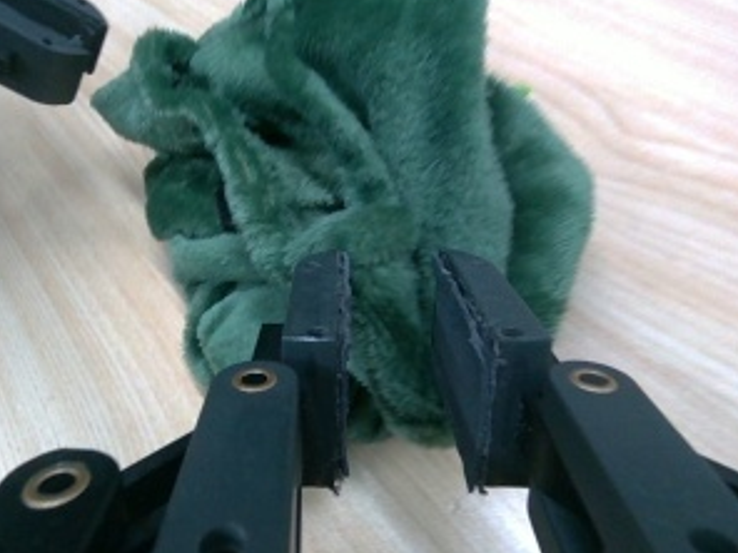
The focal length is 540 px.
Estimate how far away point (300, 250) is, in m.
0.115
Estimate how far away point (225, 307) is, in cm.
13.8
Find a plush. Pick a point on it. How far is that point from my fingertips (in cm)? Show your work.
Where the fingertips would meet: pixel (386, 290), depth ≈ 11.2 cm
Plush: pixel (327, 120), depth ≈ 13.3 cm
Forward = object depth - fingertip depth = 13.3 - 11.2 = 2.1 cm
Right of the fingertips ≈ -1.3 cm
Down from the fingertips ≈ -4.0 cm
Distance = sqrt(forward^2 + right^2 + down^2) = sqrt(2.1^2 + (-1.3)^2 + (-4.0)^2) = 4.7 cm
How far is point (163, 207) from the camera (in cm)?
17.3
